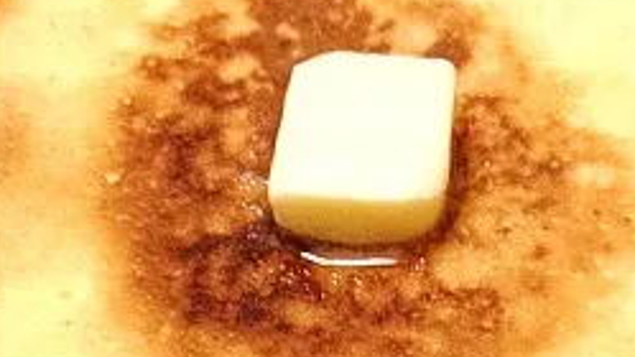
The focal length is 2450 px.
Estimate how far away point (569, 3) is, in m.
0.380
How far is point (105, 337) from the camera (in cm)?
33.8
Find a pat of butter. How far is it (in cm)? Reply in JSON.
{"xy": [363, 146], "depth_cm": 34.3}
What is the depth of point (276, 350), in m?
0.338
